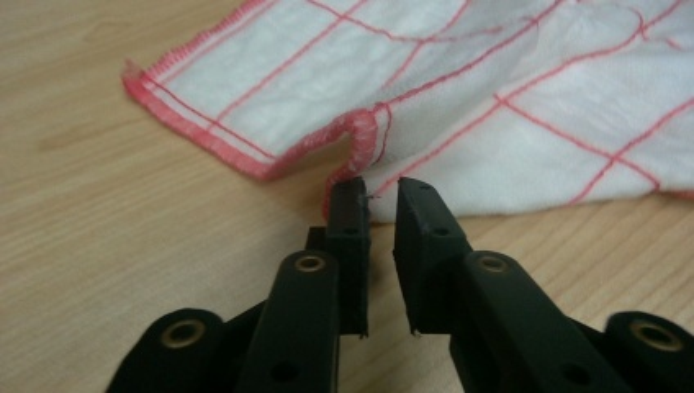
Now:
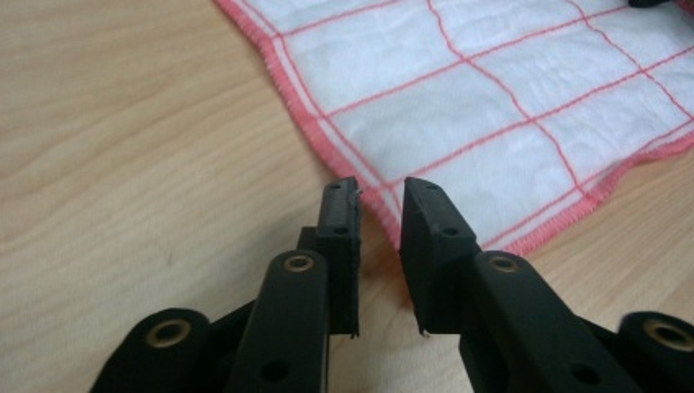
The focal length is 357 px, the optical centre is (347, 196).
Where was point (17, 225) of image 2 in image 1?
out of view
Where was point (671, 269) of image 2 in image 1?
out of view
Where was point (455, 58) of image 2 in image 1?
hidden
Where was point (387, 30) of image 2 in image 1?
hidden
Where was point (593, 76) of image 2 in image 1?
out of view
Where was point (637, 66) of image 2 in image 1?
out of view
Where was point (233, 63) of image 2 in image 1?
hidden
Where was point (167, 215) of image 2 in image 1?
out of view
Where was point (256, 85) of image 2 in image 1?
hidden
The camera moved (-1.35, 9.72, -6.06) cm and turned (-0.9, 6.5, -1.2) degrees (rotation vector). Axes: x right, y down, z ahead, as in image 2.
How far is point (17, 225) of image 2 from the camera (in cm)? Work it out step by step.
Same point in image 1: out of view, so can't triangulate
Depth ≈ 11.8 cm
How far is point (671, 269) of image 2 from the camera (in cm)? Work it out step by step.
Same point in image 1: out of view, so can't triangulate
Depth ≈ 14.3 cm
